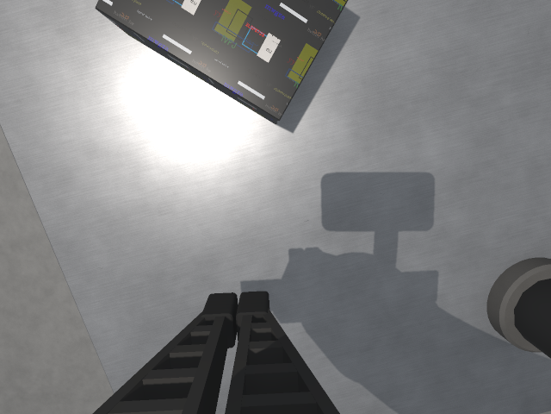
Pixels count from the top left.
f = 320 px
**Question:** For this image, determine the depth of the box at pixel 234,42.
**Answer:** Close to 211 mm.

**Question:** Tell me the distance from the viewpoint to point 224,272.
**Answer:** Estimated at 300 mm.

**Question:** Is point 516,112 nearer than 400 mm to the camera or not? (yes/no)
**Answer:** yes

**Question:** Estimate the camera's range to point 494,65.
**Answer:** It's about 274 mm away.

**Question:** what depth is point 547,40 at
**Answer:** 272 mm or so.

**Question:** i need the depth for point 266,226
**Answer:** I'd estimate 293 mm.

